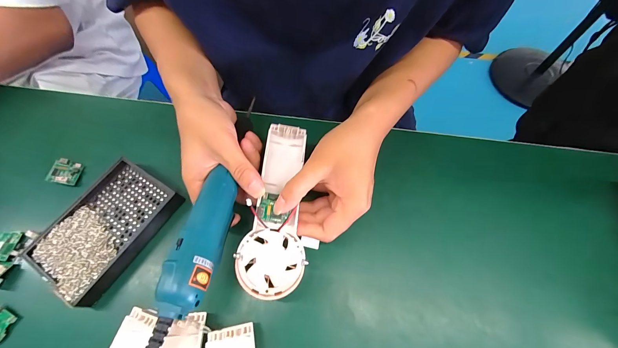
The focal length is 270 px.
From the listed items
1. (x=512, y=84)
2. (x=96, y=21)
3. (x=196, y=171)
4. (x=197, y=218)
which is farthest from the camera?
(x=512, y=84)

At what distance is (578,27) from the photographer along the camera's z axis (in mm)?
1049

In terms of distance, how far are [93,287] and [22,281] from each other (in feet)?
0.338

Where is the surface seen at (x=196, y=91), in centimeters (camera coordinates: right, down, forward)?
(-11.2, -8.2, 27.1)

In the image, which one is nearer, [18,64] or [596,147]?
[596,147]

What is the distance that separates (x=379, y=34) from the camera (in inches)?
10.66

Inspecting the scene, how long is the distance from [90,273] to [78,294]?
21 millimetres

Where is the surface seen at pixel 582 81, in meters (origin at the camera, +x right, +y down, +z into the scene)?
(0.353, -0.119, 0.351)

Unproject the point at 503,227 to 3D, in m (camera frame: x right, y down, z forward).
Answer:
(0.227, 0.062, 0.318)

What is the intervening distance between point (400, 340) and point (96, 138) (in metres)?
0.454

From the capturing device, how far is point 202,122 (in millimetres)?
258

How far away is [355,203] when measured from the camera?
255mm

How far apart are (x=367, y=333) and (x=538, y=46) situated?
1507 mm

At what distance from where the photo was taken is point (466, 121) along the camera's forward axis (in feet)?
4.912

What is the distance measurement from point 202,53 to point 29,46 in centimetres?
31.9

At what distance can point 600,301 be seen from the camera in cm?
26.9

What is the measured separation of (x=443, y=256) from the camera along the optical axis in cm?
29.3

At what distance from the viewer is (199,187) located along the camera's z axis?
0.890 ft

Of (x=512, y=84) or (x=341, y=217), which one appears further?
(x=512, y=84)

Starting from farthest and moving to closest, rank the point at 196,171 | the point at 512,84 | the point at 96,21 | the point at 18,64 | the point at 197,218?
the point at 512,84 > the point at 96,21 > the point at 18,64 > the point at 196,171 > the point at 197,218

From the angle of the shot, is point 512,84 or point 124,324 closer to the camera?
point 124,324

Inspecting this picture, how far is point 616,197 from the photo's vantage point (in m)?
0.314

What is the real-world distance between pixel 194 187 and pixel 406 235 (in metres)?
0.232
